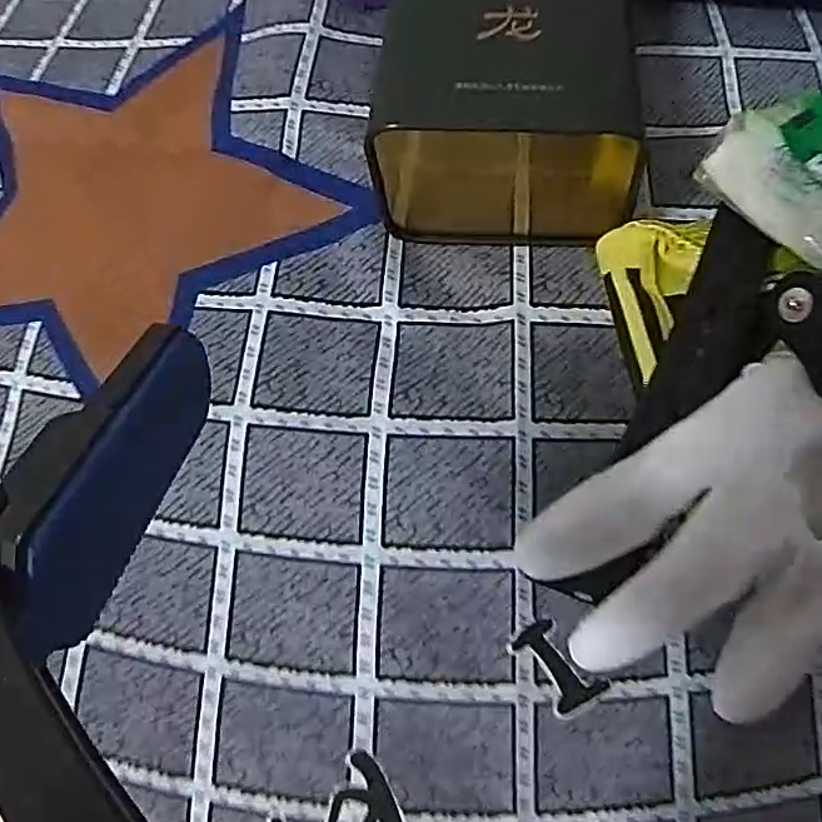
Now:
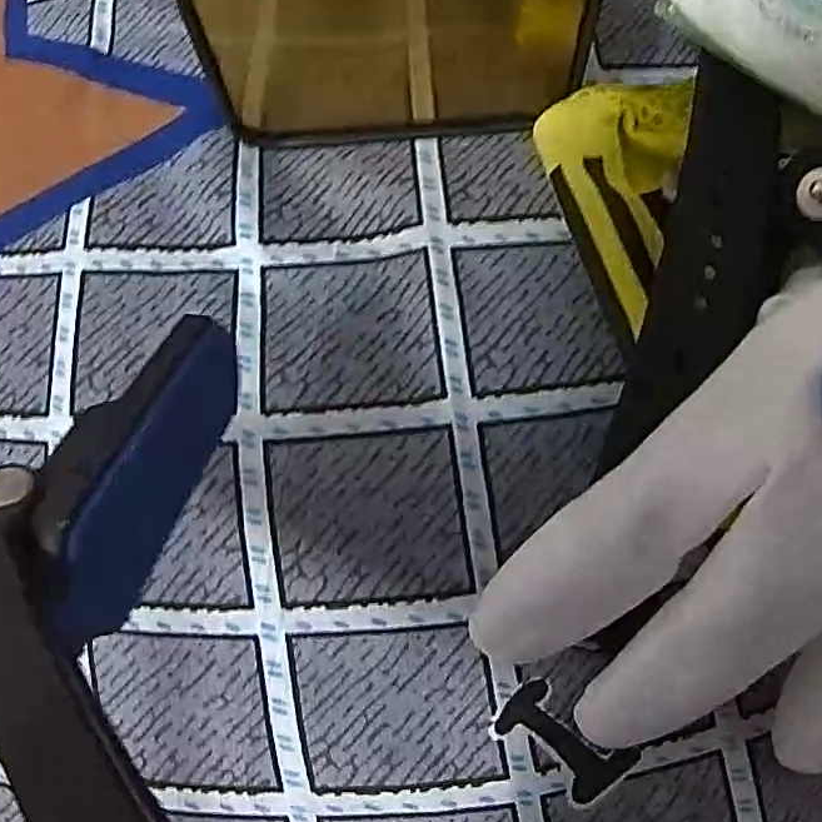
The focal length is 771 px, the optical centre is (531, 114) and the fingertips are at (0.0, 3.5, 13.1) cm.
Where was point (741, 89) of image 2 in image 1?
[743, 233]
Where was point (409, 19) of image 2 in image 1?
[516, 160]
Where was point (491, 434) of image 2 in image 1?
[540, 446]
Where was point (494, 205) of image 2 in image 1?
[563, 296]
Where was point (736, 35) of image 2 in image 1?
[745, 197]
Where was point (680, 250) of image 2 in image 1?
[680, 337]
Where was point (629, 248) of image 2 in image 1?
[650, 332]
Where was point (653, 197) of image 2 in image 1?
[673, 298]
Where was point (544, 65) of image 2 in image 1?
[607, 202]
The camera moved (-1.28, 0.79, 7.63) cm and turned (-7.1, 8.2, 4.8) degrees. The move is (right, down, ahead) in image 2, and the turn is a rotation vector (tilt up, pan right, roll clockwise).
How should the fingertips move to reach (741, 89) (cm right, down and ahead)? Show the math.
Same point in image 1: (743, 233)
Lens distortion: small
With the camera's turn undone = (743, 233) rotated by (7.1, -8.2, -4.8) degrees = (631, 122)
Parallax in x = 631 - 741 = -110 px
Pixels from centre = 631 - 531 = 100 px
Depth = (focal length * move right - pixels from centre * move ahead) / parallax = (771 * (-1.28) - 100 * 7.63) / (-110) = (-986.88 - 763) / (-110) = -1749.88 / (-110) = 15.9 cm
Right of the camera ~ 4.5 cm
Down from the camera ~ -0.5 cm
Offset = (right, down, depth) - fingertips = (4.5, -0.5, 15.9) - (0.0, 3.5, 13.1) = (4.5, -4.0, 2.8) cm
Between the fingers? no
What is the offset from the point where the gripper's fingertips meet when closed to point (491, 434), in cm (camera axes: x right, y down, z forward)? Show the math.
Same point in image 1: (540, 446)
Lens distortion: too large to triangulate
Depth ~ 14.3 cm
Right of the camera ~ -0.8 cm
Down from the camera ~ 6.3 cm
Offset = (right, down, depth) - fingertips = (-0.8, 6.3, 14.3) - (0.0, 3.5, 13.1) = (-0.8, 2.8, 1.2) cm
Between the fingers? no
